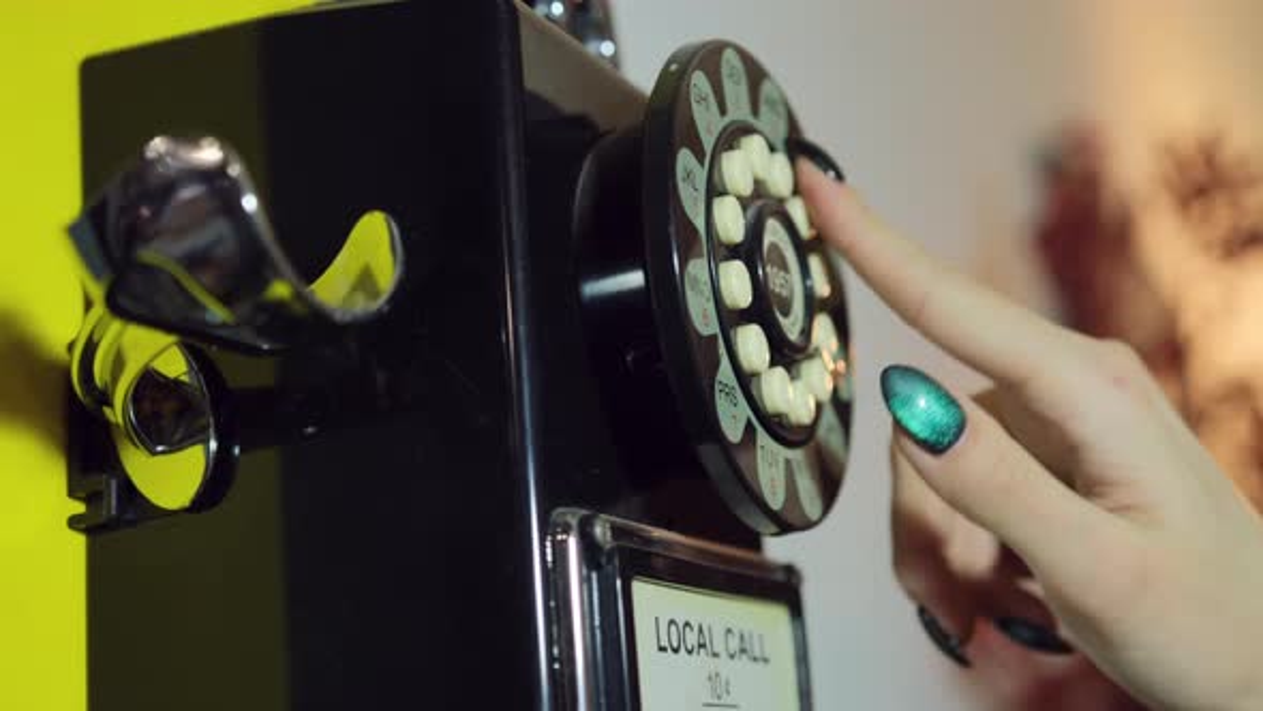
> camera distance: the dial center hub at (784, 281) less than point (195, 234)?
No.
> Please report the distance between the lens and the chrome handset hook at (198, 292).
41.1 cm.
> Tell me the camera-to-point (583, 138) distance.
51.8 cm.
